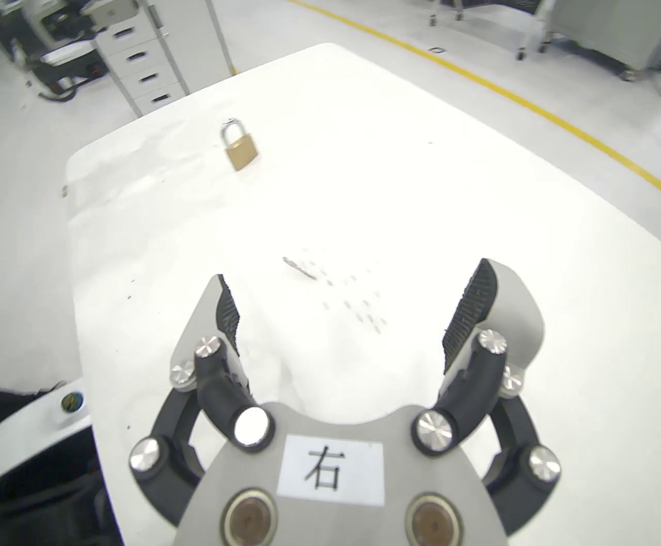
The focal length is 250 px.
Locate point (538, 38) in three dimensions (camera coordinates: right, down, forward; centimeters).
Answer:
(175.3, -189.9, 190.3)

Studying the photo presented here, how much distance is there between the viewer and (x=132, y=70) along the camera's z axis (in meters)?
1.359

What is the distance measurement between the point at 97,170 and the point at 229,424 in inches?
22.05

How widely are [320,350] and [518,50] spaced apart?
2817mm

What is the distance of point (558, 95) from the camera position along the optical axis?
1550mm

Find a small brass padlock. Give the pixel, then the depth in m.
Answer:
(240, 146), 0.343 m

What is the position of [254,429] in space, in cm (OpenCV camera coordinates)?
(-1.8, 3.9, 5.5)

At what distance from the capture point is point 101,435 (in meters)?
0.207

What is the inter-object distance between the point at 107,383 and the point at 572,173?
6.005 feet

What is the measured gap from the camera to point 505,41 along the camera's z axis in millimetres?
1993

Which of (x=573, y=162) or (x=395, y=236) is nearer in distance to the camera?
(x=395, y=236)

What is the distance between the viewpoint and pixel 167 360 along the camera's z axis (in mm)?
235

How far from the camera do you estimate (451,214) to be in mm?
280

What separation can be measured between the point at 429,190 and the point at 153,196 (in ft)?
1.275

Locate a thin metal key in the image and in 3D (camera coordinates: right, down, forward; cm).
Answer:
(299,269), at (-3.4, 0.8, 26.3)

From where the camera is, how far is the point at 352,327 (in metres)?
0.228

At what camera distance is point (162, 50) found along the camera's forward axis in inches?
54.36

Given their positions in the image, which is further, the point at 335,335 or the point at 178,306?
the point at 178,306
